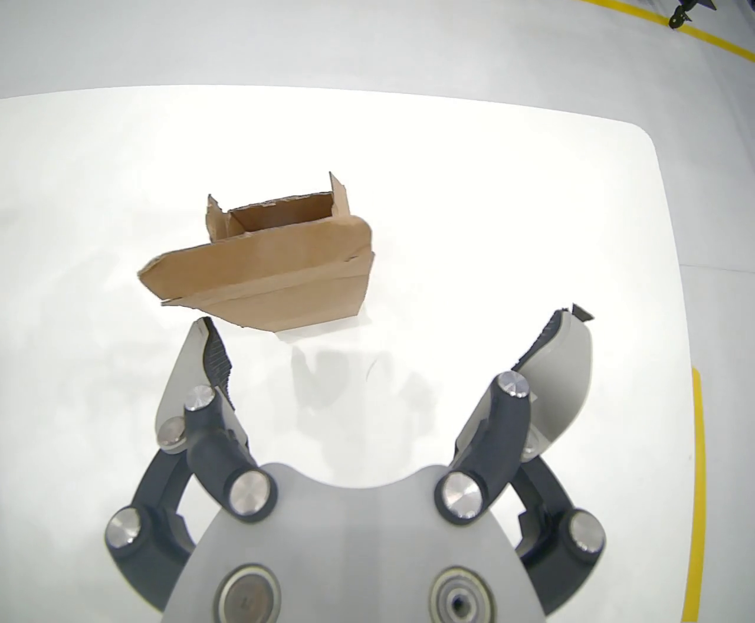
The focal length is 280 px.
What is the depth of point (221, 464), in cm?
6.7
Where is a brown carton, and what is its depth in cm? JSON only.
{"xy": [277, 272], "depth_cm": 10.4}
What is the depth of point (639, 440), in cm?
25.7
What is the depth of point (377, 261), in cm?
27.4
